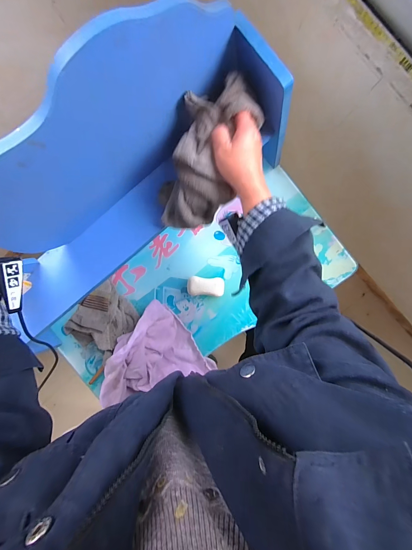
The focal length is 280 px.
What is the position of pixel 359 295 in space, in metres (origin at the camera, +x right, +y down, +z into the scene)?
(0.640, 0.085, 1.167)

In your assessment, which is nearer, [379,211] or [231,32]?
[231,32]

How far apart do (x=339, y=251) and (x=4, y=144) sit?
2.017ft

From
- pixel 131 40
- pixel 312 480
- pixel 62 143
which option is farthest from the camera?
pixel 62 143

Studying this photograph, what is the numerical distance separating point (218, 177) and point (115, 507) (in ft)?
1.221

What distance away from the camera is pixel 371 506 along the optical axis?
0.147m

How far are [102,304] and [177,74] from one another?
0.463 metres

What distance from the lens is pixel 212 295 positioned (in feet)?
2.115

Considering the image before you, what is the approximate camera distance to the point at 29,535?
0.149 meters

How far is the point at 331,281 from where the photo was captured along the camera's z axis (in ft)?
2.083

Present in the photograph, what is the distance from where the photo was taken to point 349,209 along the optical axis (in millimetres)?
814

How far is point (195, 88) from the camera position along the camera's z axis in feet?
1.318

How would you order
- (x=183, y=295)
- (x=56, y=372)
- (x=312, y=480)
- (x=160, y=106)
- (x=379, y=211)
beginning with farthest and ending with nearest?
(x=56, y=372) → (x=379, y=211) → (x=183, y=295) → (x=160, y=106) → (x=312, y=480)

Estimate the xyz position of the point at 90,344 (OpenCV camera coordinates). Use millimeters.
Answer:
(-281, 169, 680)

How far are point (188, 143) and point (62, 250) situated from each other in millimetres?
324

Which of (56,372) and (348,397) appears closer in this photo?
(348,397)

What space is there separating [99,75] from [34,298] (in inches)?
16.46

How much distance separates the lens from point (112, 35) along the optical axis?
281 millimetres

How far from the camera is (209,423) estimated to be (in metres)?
0.233

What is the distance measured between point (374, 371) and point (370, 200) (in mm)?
611

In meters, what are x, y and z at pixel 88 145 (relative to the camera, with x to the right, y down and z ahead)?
(-0.158, -0.173, 0.374)

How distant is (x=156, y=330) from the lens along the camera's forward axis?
60.6cm
